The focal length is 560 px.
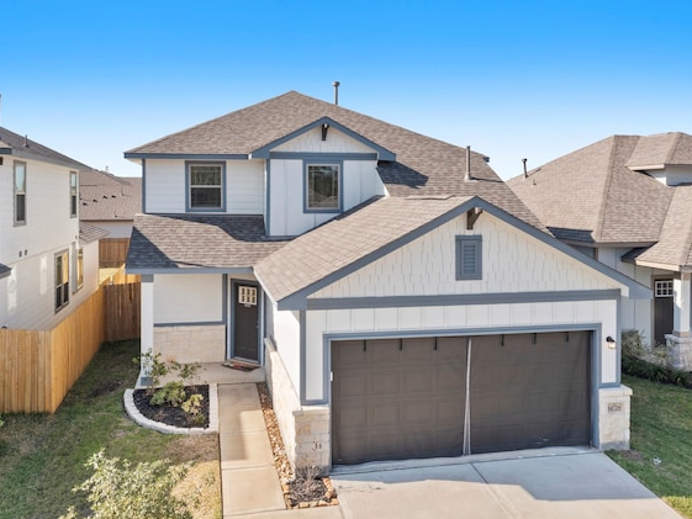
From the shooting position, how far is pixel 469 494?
785cm

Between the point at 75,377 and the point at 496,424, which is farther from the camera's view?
the point at 75,377

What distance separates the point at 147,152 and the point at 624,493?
12854mm

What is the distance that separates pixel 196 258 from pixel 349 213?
13.0 ft

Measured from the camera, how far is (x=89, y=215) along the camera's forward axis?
35.0 m

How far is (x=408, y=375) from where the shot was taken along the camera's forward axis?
351 inches

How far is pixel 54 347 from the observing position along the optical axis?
11.0 meters

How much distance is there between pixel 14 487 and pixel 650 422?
10983 mm

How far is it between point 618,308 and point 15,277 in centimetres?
1317

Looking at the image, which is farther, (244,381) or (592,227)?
(592,227)

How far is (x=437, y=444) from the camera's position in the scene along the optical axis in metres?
9.04

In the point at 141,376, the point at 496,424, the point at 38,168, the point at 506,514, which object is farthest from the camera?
the point at 38,168

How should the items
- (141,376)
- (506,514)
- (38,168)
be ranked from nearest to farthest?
1. (506,514)
2. (141,376)
3. (38,168)

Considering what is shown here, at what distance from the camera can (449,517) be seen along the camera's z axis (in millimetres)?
7257

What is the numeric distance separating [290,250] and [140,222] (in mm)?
4543

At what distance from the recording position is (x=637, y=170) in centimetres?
1861

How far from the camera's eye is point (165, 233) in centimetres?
1407

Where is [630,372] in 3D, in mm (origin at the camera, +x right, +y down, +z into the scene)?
(7164, 2854, 14015)

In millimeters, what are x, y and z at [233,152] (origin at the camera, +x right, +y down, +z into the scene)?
(-3019, -2885, 14902)

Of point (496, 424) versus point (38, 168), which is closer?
point (496, 424)

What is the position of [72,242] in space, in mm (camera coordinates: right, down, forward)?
(-9313, -588, 18803)

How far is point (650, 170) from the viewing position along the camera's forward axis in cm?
1830

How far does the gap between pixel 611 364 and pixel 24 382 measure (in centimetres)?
1081
